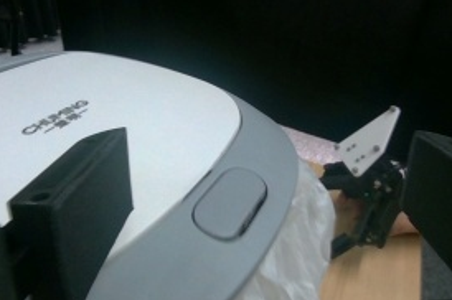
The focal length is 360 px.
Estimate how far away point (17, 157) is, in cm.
15.4
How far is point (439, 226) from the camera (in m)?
0.087
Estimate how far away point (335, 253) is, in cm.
41.8
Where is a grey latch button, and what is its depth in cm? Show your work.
Position in the image: (231, 203)
Edges: (211, 186), (251, 222)
Size in pixels = √((251 - 211)² + (222 - 186)²) = 54 px
Physical size ≈ 2.4 cm
Distance = focal length · physical size / size in pixels = 360 · 2.4 / 54 = 16.0 cm
